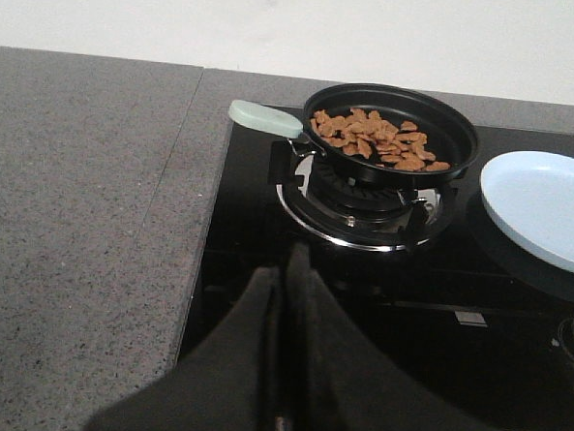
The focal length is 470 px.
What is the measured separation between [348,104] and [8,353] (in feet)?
1.216

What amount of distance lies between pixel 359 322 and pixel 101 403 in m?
0.189

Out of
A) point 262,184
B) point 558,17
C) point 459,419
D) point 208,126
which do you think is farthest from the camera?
point 558,17

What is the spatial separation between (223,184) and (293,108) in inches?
7.30

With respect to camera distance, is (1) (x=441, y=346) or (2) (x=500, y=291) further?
(2) (x=500, y=291)

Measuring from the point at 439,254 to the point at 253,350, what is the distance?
389 millimetres

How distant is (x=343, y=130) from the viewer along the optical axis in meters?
0.451

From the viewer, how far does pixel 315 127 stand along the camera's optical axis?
1.466ft

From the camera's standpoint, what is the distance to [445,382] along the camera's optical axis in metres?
0.342

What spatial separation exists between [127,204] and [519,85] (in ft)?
1.945

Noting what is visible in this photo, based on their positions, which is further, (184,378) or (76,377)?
(76,377)

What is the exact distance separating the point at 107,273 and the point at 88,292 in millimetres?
22

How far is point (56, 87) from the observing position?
61.1 cm

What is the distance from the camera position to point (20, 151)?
50.2 cm

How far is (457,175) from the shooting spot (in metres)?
0.406

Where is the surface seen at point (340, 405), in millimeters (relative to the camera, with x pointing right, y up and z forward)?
(7, -25, 64)

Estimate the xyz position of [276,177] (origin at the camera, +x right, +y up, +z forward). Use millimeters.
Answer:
(-10, 37, 461)

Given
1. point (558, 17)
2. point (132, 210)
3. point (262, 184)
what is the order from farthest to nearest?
point (558, 17) → point (262, 184) → point (132, 210)

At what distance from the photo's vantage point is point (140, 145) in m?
0.531

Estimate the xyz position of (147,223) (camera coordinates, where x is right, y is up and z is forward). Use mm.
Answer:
(-128, -7, 438)

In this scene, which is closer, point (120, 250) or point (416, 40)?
point (120, 250)

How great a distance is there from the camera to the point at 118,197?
0.462 meters

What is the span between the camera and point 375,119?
1.567 ft
